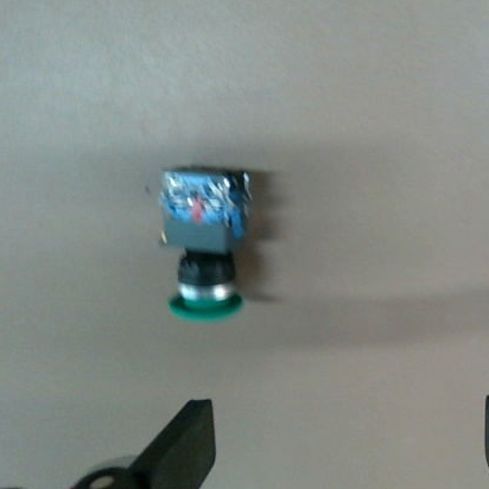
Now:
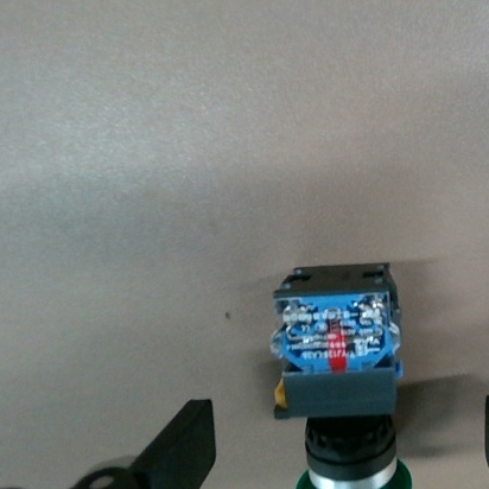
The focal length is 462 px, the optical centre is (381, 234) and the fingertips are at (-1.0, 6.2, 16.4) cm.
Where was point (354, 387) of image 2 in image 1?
[204, 234]
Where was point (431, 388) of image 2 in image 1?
[269, 258]
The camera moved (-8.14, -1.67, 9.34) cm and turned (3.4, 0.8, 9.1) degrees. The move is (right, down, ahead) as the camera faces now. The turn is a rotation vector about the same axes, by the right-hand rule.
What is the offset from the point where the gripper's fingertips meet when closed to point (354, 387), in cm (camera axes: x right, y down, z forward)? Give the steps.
Same point in image 1: (204, 234)
Lens distortion: small
Without the rotation = (204, 234) rotated by (-3.4, -0.8, -9.1) degrees = (200, 290)
Disparity in x = 200 − 354 = -154 px
Pixels from centre = 200 − 381 = -181 px
Depth = (focal length × move right − pixels from centre × move ahead) ÷ disparity = (462 × (-8.14) − (-181) × 9.34) ÷ (-154) = (-3760.68 − (-1690.54)) ÷ (-154) = -2070.14 ÷ (-154) = 13.4 cm
Right of the camera = (x − centre x) × depth ÷ focal length = (354 − 381) × 13.4 ÷ 462 = -0.8 cm
Down from the camera = (y − centre y) × depth ÷ focal length = (387 − 234) × 13.4 ÷ 462 = 4.4 cm
From the fingertips = (right, down, depth) − fingertips = (-0.8, 4.4, 13.4) − (-1.0, 6.2, 16.4) = (0.2, -1.8, -3.0) cm
Would the fingertips close on that exact spot? no
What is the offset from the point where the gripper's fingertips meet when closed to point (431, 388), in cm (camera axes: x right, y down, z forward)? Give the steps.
Same point in image 1: (269, 258)
Lens distortion: small
Without the rotation = (269, 258) rotated by (-3.4, -0.8, -9.1) degrees = (269, 304)
Disparity in x = 269 − 431 = -162 px
Pixels from centre = 269 − 381 = -112 px
Depth = (focal length × move right − pixels from centre × move ahead) ÷ disparity = (462 × (-8.14) − (-112) × 9.34) ÷ (-162) = (-3760.68 − (-1046.08)) ÷ (-162) = -2714.6 ÷ (-162) = 16.8 cm
Right of the camera = (x − centre x) × depth ÷ focal length = (431 − 381) × 16.8 ÷ 462 = 1.8 cm
Down from the camera = (y − centre y) × depth ÷ focal length = (388 − 234) × 16.8 ÷ 462 = 5.6 cm
From the fingertips = (right, down, depth) − fingertips = (1.8, 5.6, 16.8) − (-1.0, 6.2, 16.4) = (2.8, -0.6, 0.4) cm
Would the fingertips close on that exact spot? maybe
